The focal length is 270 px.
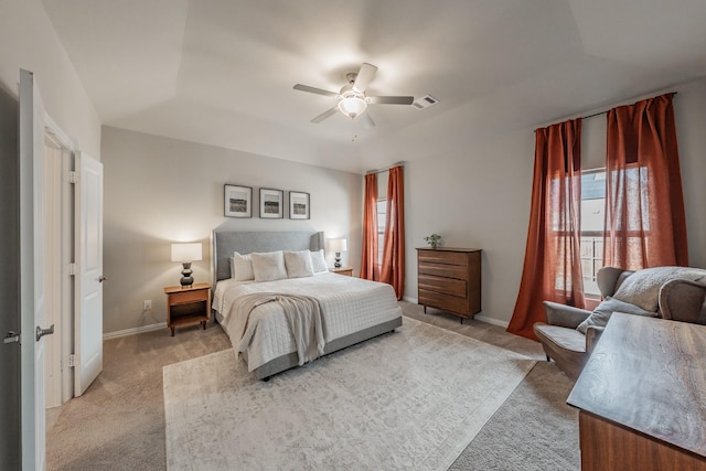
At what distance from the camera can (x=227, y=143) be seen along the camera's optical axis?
429 cm

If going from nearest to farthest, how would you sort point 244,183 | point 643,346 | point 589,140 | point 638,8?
point 643,346 → point 638,8 → point 589,140 → point 244,183

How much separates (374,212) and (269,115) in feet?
9.40

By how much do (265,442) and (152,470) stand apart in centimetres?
62

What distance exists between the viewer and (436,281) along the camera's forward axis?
420 centimetres

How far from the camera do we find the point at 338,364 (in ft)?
9.04

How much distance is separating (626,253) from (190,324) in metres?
5.32

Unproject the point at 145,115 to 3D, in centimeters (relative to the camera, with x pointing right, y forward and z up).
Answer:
(-267, 343, 154)

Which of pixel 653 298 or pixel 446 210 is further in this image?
pixel 446 210

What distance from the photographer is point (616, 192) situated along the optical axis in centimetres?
282

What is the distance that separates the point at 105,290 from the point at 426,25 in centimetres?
464

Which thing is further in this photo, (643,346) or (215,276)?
(215,276)

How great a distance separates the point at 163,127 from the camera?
369 cm

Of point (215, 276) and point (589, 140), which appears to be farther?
point (215, 276)

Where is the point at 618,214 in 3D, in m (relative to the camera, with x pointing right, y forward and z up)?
(2.80, 2.82, 0.22)

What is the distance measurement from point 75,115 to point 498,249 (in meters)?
4.99

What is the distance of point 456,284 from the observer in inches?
155

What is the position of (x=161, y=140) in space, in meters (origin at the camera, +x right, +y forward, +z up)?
(-2.73, 3.81, 1.36)

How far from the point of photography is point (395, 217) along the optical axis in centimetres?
528

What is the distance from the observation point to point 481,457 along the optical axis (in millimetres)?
1636

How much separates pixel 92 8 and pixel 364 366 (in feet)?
11.6

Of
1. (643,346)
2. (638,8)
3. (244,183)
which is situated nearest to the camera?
(643,346)

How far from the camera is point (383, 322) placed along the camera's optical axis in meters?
3.35
